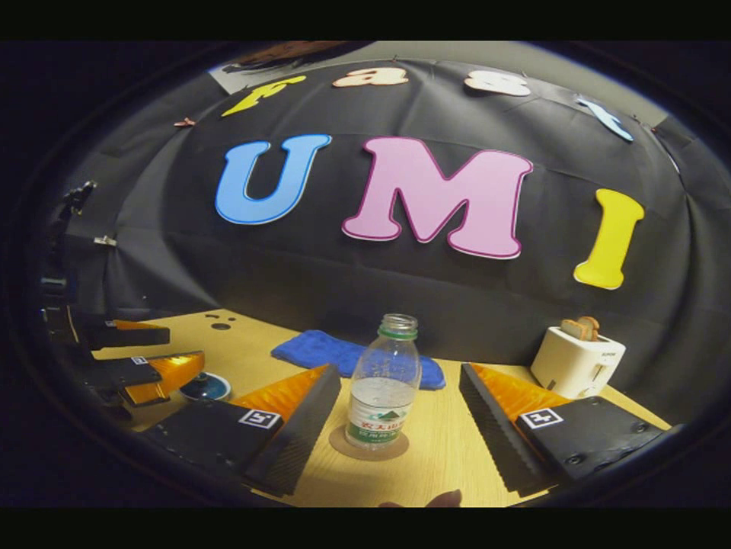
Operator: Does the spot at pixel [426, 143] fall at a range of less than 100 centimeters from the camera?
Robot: yes
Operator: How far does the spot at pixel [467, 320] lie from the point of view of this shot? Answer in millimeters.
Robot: 609 millimeters
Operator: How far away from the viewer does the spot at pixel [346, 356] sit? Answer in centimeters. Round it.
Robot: 57 centimeters
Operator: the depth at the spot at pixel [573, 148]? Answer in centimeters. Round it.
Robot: 48 centimeters
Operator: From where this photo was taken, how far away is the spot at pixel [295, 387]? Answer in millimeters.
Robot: 115 millimeters
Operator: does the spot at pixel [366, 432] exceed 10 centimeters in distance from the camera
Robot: yes
